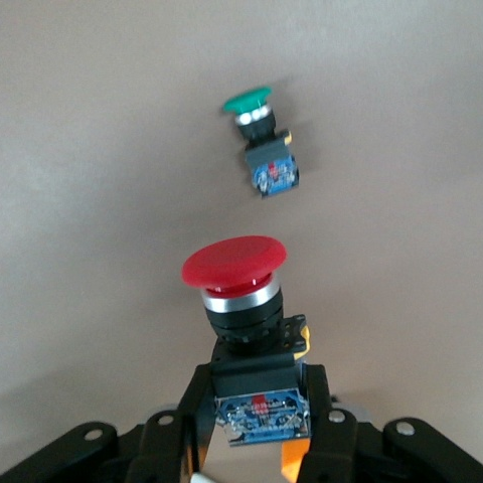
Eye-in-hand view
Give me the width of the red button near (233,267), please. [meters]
0.039 m
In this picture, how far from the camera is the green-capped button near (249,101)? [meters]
0.279 m
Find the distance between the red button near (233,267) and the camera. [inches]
5.5 in
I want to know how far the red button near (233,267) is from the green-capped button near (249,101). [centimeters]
17.9 cm
